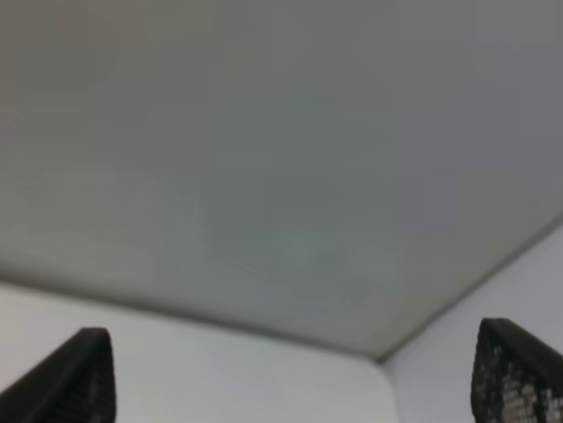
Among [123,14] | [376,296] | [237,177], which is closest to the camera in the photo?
[123,14]

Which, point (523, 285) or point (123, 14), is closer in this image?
point (123, 14)

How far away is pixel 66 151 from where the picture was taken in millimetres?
350

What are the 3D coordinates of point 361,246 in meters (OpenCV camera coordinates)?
(0.058, 0.025, 0.427)

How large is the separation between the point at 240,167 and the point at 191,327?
13.8 cm

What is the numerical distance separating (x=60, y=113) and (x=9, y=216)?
103 millimetres

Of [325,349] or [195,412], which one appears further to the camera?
[325,349]

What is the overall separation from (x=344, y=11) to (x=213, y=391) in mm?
266

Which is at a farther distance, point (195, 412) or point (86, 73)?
point (195, 412)

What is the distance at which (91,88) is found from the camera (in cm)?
31.5

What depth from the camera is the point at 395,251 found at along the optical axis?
0.433 m

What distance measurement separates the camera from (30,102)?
0.321 m

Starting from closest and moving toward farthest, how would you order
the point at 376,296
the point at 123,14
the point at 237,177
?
the point at 123,14 < the point at 237,177 < the point at 376,296

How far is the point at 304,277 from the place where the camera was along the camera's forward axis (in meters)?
0.452

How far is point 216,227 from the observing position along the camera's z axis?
408mm

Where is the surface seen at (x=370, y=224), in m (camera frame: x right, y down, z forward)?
(0.062, 0.009, 0.410)

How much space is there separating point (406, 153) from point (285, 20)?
4.69 inches

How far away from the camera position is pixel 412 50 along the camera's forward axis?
310 mm

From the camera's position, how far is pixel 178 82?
1.033 ft

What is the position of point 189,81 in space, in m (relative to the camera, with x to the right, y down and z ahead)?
(-0.049, -0.070, 0.315)

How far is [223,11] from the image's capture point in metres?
0.285

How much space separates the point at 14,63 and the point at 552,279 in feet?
1.170

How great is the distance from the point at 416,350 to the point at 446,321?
42mm
